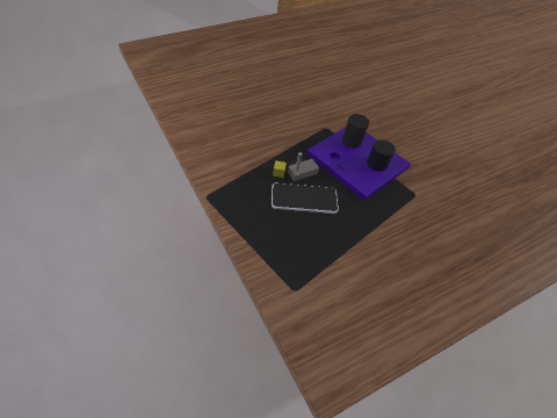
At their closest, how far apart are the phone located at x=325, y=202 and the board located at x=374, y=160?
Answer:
roughly 3.3 cm
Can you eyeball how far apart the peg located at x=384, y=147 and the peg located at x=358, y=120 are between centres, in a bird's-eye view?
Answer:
roughly 9.2 cm
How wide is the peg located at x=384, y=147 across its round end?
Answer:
roughly 5.1 cm
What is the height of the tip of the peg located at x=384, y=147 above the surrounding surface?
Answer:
roughly 5.4 cm
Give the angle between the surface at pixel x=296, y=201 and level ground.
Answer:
roughly 0 degrees
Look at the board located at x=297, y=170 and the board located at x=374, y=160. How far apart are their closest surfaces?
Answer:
roughly 1.7 cm
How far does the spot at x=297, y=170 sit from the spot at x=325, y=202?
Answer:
roughly 10.1 cm
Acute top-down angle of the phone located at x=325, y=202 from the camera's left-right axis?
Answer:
roughly 1 degree
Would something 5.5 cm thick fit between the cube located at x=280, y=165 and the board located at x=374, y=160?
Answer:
yes
